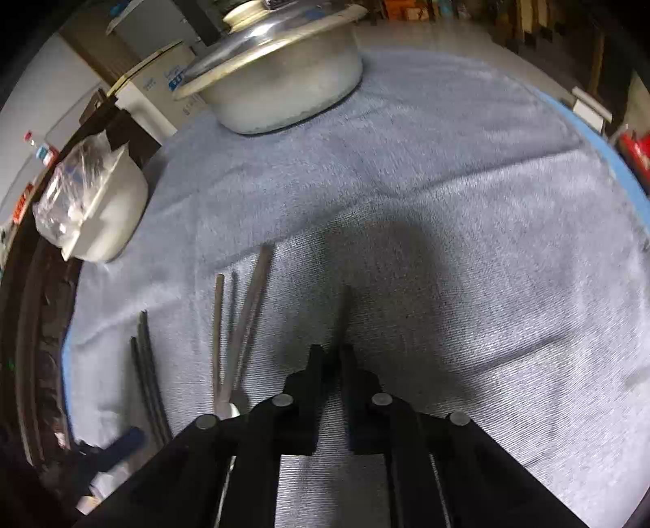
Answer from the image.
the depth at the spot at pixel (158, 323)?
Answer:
~7.1 in
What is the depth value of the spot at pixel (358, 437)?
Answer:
~2.7 in
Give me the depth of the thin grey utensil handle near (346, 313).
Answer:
~5.2 in
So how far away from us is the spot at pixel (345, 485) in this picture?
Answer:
~4.0 in
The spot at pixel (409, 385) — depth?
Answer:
~4.4 in
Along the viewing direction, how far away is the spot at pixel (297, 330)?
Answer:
~5.5 in
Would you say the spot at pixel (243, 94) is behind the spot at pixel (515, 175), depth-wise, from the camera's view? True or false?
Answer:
True
